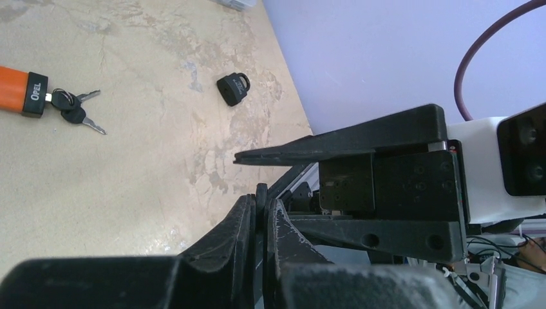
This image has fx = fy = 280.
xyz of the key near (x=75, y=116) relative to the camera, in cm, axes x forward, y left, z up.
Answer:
(32.5, 24.0, 4.8)
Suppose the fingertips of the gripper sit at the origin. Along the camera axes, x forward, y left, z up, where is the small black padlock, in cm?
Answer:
(37.9, 7.8, 15.5)
